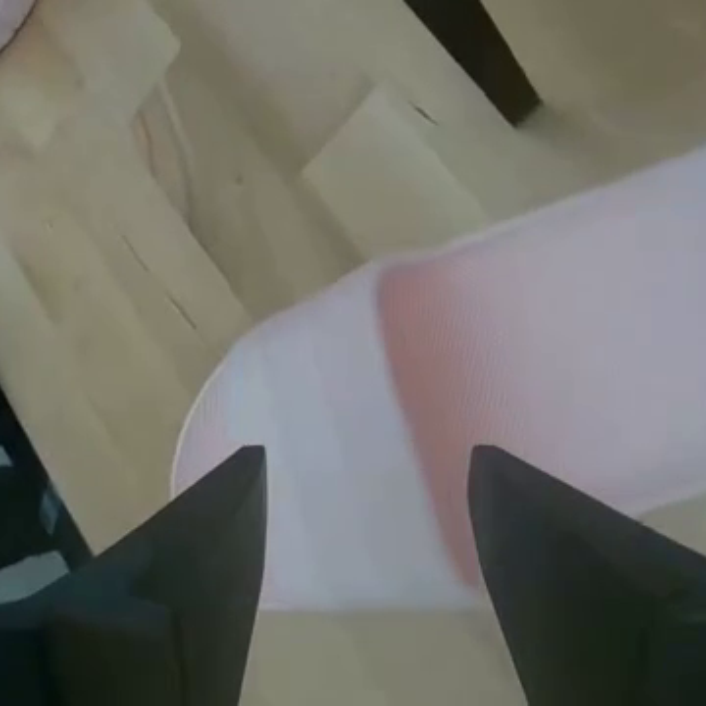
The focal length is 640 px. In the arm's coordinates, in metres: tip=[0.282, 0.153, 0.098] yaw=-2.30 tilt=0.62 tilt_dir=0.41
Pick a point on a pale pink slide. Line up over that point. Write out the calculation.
Pale pink slide: pixel (677, 336)
Where the gripper would land: (543, 384)
Error right in the picture ≈ 0.036 m
Error up in the picture ≈ 0.018 m
Picture right, in the arm's axes = (cos(yaw), sin(yaw)) = (cos(-2.30), sin(-2.30)) = (-0.666, -0.746)
Picture up, in the arm's axes = (-sin(yaw), cos(yaw)) = (0.746, -0.666)
Move = error right × picture right + error up × picture up = 0.036 × (-0.666, -0.746) + 0.018 × (0.746, -0.666) = (-0.011, -0.039) m
Target = tip + move = (0.282, 0.153) + (-0.011, -0.039) = (0.271, 0.114) m
Length of the move = √((-0.011)² + (-0.039)²) = 0.041 m
Lined up before the move (within 0.02 m)? 0.041 ≥ 0.02, so no
